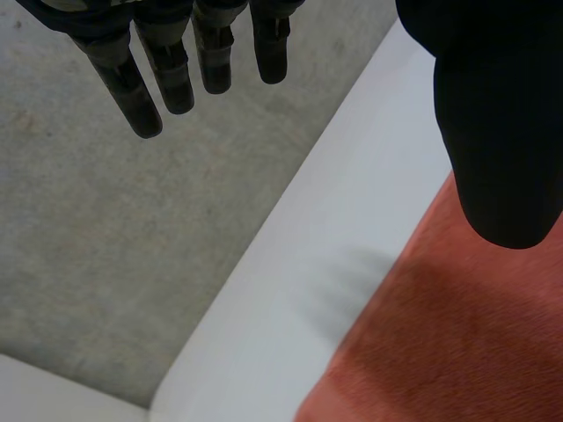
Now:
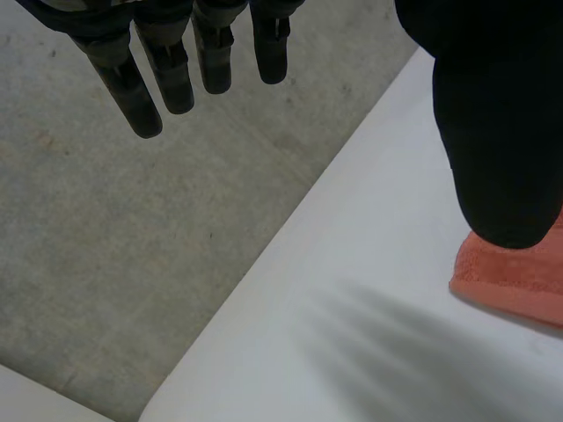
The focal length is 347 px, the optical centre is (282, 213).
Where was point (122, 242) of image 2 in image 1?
[117, 223]
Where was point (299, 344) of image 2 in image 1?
[308, 311]
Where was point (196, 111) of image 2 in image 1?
hidden
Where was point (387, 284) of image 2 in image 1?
[397, 240]
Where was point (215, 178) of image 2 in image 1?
[207, 149]
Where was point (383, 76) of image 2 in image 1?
[376, 28]
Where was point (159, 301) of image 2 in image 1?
[162, 282]
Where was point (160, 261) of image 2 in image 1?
[158, 240]
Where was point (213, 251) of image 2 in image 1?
[212, 227]
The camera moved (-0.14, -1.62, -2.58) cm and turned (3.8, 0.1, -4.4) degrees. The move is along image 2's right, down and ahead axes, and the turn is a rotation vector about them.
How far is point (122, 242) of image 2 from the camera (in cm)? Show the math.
Same point in image 1: (117, 223)
Lens distortion: small
Without the rotation = (117, 223) rotated by (-3.8, -0.1, 4.4) degrees = (115, 233)
Shift in y = 233 - 242 = -9 px, too small to triangulate
Estimated depth ≈ 60.2 cm
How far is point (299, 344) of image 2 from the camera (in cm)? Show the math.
Same point in image 1: (308, 311)
Lens distortion: small
Without the rotation = (308, 311) rotated by (-3.8, -0.1, 4.4) degrees = (299, 338)
Shift in y = 338 - 344 = -6 px, too small to triangulate
Estimated depth ≈ 38.3 cm
